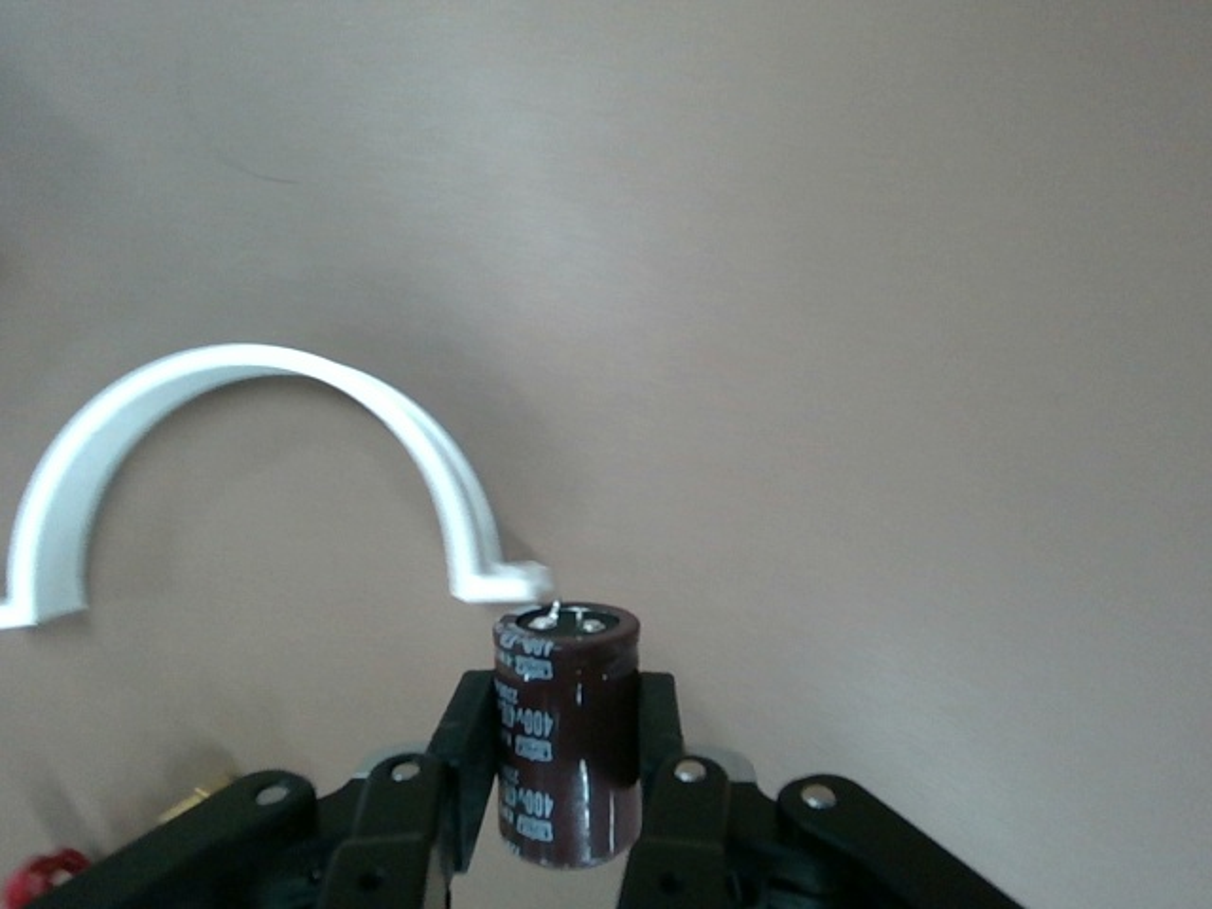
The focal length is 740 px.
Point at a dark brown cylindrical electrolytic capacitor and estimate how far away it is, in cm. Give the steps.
Location: (563, 731)
Endpoints: (565, 603), (568, 868)
Size in pixels = √((568 - 565)² + (868 - 603)²) = 265 px
Physical size ≈ 5.0 cm
Depth = focal length · physical size / size in pixels = 740 · 5.0 / 265 = 14.0 cm
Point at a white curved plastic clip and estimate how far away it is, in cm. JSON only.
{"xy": [258, 360], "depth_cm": 25.0}
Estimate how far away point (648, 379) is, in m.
0.26
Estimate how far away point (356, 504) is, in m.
0.27
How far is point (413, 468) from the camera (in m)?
0.27
